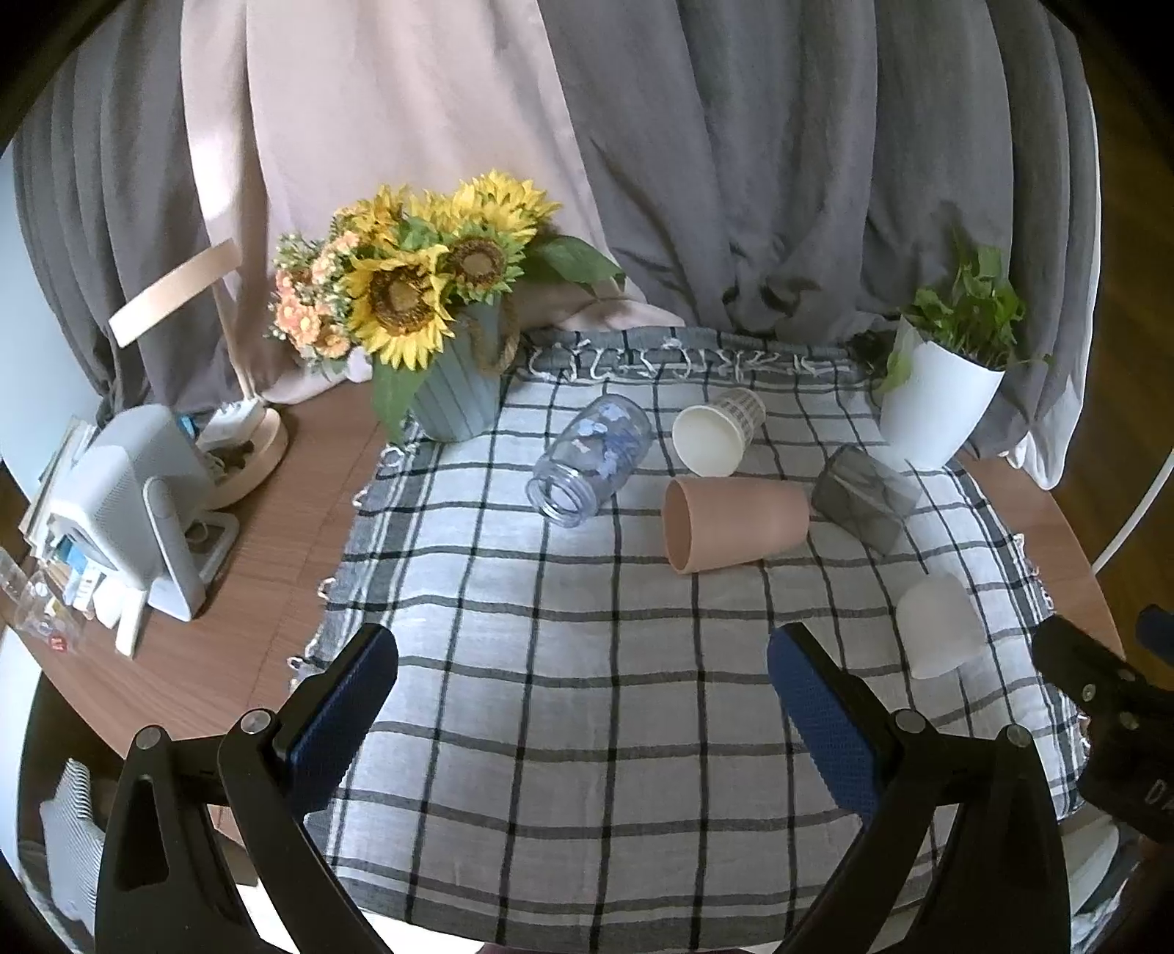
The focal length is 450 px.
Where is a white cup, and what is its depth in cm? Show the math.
Position in the image: (711, 435)
Endpoints: (684, 409), (747, 446)
Span in pixels = sqrt((747 - 684)**2 + (446 - 409)**2) = 73 px
Physical span ~ 6.7 cm
Distance from the camera = focal length * physical span / span in pixels = 450 * 6.7 / 73 = 41.3 cm
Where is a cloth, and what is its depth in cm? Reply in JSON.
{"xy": [580, 766], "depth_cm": 25.4}
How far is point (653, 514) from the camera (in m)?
0.400
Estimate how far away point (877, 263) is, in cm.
45.0
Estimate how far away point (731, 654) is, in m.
0.302
